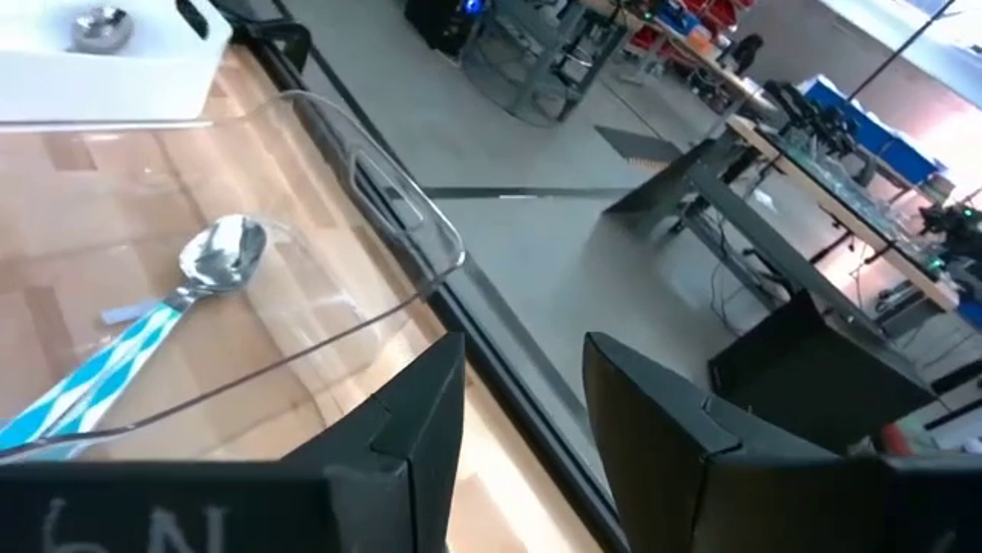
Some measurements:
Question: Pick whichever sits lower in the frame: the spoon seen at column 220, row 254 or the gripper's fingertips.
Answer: In the frame, the gripper's fingertips appear lower than the spoon seen at column 220, row 254.

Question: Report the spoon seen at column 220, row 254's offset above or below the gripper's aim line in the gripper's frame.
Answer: In the end effector's frame, the vertical correction needed to align with the spoon seen at column 220, row 254 is 1.8in down.

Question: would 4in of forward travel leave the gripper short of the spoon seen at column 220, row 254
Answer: yes

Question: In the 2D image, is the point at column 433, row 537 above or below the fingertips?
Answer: The point at column 433, row 537 appears below the fingertips in the 2D image.

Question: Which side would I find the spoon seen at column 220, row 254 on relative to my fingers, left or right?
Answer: In this image, the spoon seen at column 220, row 254 sits on the gripper's left.

